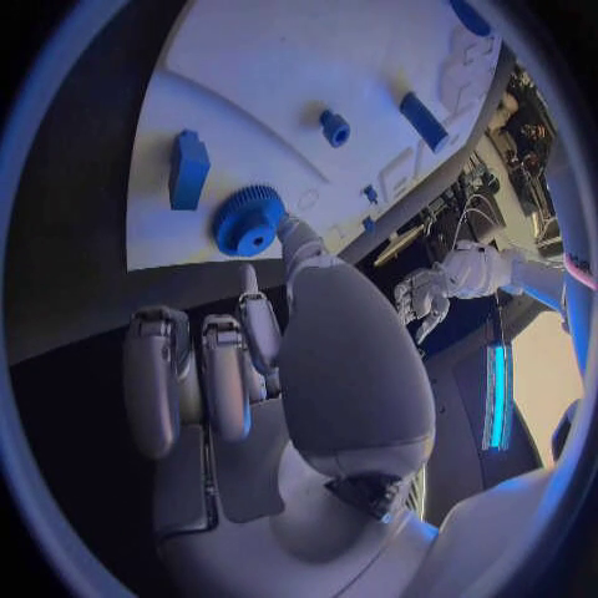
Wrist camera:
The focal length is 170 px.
Along the viewing direction, how far away is the spot at pixel (305, 213) in millimeters?

About 176 mm from the camera.

What's the range from the camera to the blue block seen at (188, 168) in millimeters?

The depth is 49 mm.

Could you figure out which of the small peg seen at (334, 128) and the spot at pixel (231, 238) is farther away?

The spot at pixel (231, 238) is farther.

Let me know the depth of the spot at pixel (351, 214). (Unit: millimeters)

It's 242 mm away.

Of the spot at pixel (343, 126) and the spot at pixel (152, 236), which one is farther from the camera?

I'd go with the spot at pixel (152, 236).

What's the depth of the spot at pixel (209, 208) in this frame in millimeters?

Maybe 101 mm.

How far is the spot at pixel (203, 257) from where the picture was taken in millimeters?

Approximately 142 mm.

